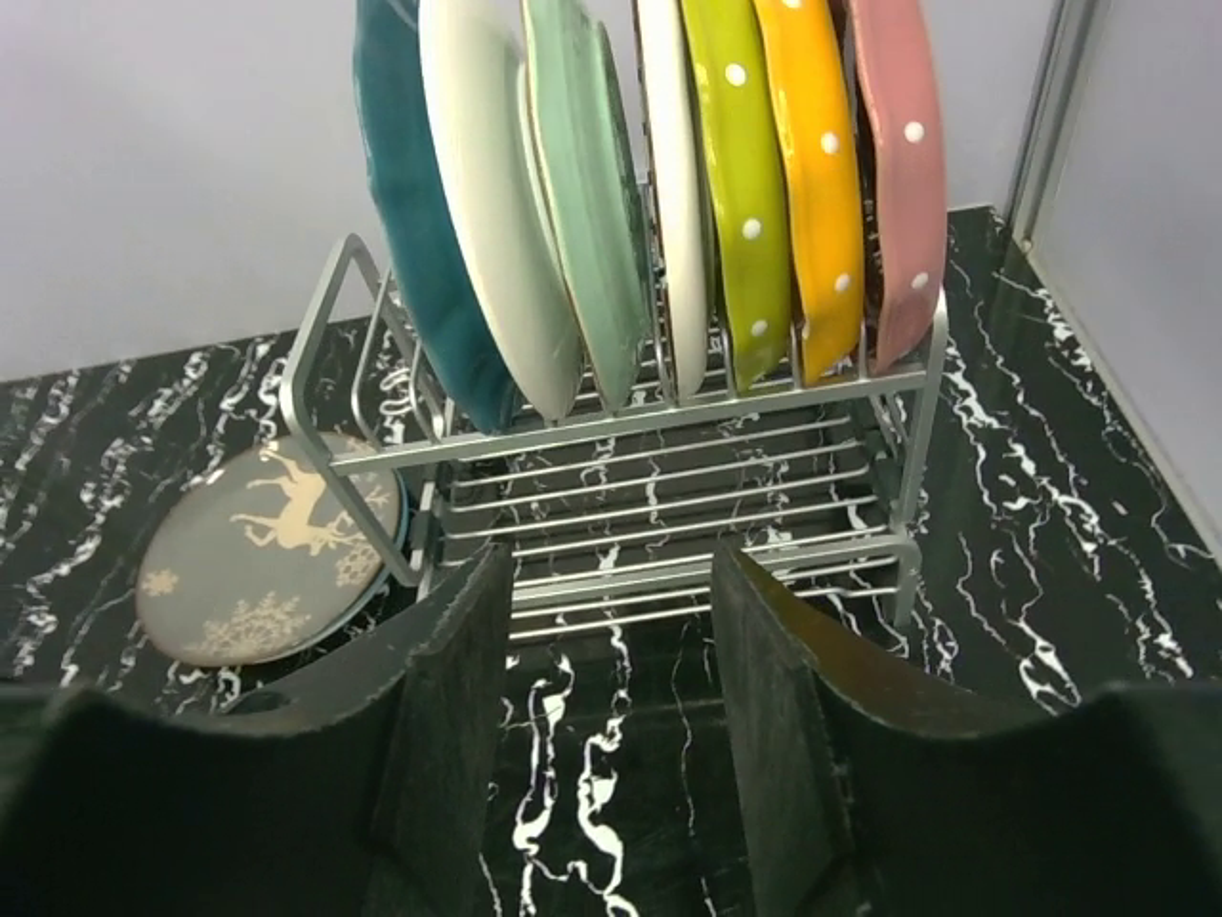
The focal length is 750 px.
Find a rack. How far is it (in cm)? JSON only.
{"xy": [613, 505], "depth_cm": 57.5}
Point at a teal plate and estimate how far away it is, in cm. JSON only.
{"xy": [579, 125], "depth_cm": 25.4}
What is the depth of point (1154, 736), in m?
0.033
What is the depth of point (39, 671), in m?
0.581
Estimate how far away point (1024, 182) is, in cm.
67.1
